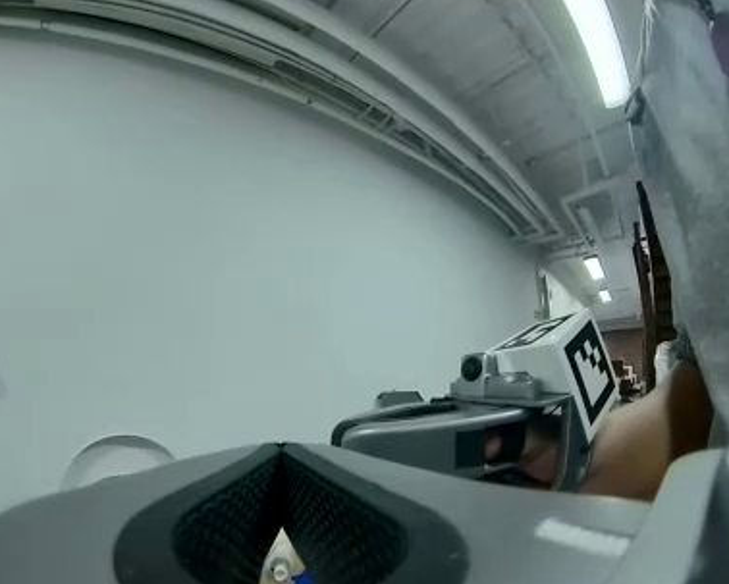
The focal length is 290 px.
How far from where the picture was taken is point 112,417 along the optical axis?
2.088 feet

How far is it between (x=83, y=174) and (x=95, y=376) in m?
0.72

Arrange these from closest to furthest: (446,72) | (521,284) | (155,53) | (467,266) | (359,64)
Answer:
(155,53) < (359,64) < (446,72) < (467,266) < (521,284)

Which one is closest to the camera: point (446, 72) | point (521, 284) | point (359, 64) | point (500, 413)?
point (500, 413)

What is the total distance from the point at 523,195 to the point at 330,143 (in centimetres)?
183.6

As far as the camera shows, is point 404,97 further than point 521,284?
No

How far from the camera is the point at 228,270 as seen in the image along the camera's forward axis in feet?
3.30

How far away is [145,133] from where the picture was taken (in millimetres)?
847

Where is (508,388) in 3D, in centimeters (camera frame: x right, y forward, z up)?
(8.5, 16.4, -5.4)

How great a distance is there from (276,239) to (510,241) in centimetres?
271.2

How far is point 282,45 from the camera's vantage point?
40.93 inches

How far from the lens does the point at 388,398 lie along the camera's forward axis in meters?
1.38

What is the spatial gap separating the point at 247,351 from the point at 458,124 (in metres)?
1.66

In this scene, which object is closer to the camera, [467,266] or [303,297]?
[303,297]

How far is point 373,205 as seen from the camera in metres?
1.64

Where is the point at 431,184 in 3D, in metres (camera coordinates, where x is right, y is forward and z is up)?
(0.509, 2.144, 0.790)

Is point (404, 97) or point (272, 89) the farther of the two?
point (404, 97)

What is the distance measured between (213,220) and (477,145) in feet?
5.90

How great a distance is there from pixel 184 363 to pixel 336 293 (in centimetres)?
73.3

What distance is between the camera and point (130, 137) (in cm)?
80.3

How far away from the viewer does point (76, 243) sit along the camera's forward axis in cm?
63.8

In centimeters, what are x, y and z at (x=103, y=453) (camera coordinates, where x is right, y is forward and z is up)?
(-60.6, 45.4, -40.5)

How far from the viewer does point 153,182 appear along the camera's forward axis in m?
0.85
